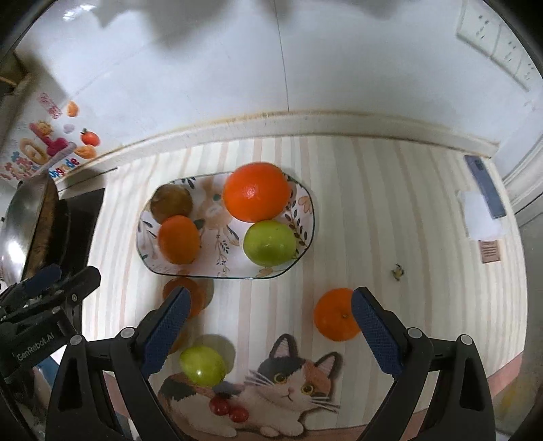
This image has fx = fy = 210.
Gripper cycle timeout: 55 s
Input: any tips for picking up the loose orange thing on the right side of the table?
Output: Close slowly around its widest part with light force, since it's round and could roll or get squashed.
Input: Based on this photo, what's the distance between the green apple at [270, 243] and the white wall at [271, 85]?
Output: roughly 9 inches
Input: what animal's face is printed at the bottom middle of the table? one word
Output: Cat
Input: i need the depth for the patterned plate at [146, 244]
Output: roughly 12 inches
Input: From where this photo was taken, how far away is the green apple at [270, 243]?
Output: roughly 9 inches
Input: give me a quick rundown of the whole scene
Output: A light-coloured tabletop against a white wall, with an oval patterned plate holding several round fruit-like items. More round items in orange, brown, green and dark red are loose on the table, and there's a cat face printed near the bottom. Dark gripper parts come in from the lower left and lower right.
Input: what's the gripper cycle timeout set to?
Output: The gripper cycle timeout is 55 s.
